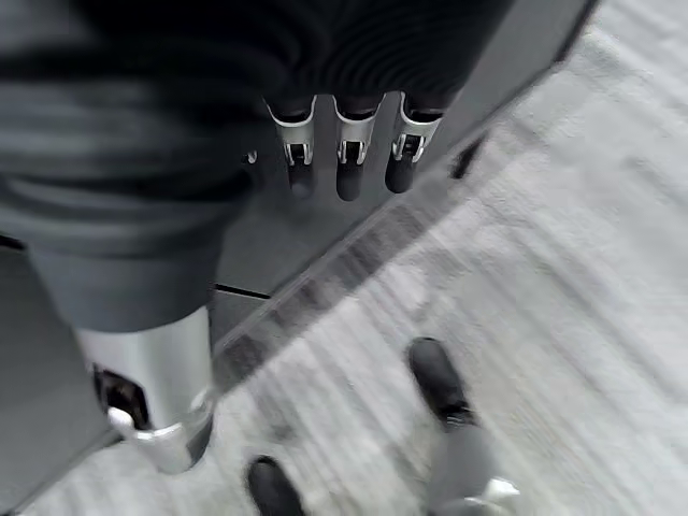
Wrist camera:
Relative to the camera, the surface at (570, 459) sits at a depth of 46.9 centimetres.
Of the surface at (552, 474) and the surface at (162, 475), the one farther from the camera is the surface at (162, 475).
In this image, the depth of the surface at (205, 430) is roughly 13.5 centimetres.
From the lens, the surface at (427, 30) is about 6.0 centimetres away.
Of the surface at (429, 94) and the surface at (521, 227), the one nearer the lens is the surface at (429, 94).
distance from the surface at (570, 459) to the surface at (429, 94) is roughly 57.5 centimetres
